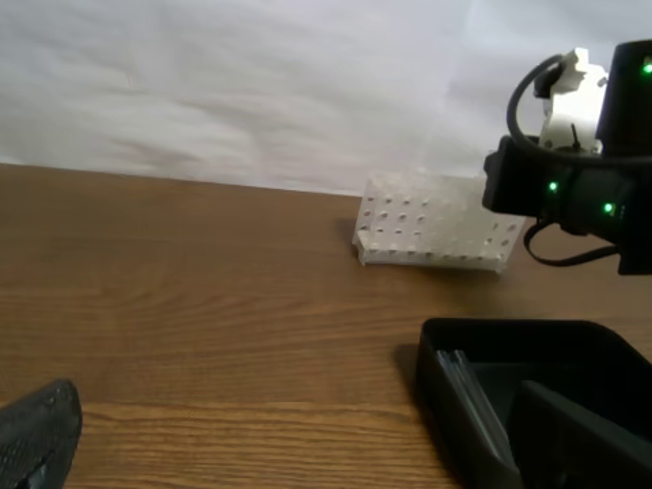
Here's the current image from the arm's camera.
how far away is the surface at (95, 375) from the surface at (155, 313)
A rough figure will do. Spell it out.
eight centimetres
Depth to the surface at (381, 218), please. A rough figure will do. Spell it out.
forty-nine centimetres
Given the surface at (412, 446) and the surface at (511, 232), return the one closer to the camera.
the surface at (412, 446)
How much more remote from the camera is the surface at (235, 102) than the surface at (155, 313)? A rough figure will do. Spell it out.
twenty-one centimetres
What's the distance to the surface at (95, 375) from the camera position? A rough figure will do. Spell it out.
thirty centimetres
